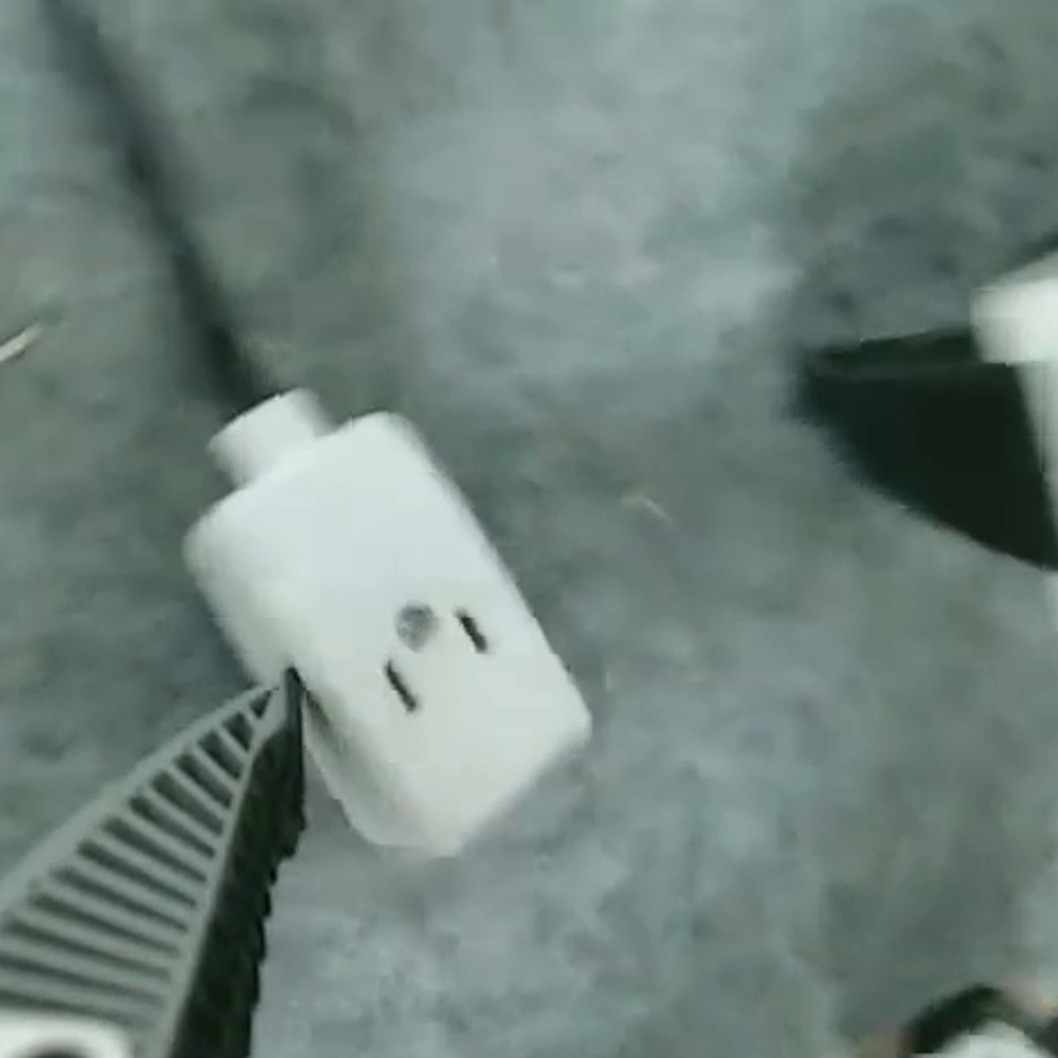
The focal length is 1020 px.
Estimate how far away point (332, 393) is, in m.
0.143
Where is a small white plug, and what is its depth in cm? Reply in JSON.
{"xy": [346, 568], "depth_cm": 12.3}
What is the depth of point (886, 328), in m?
0.174
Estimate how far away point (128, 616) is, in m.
0.135
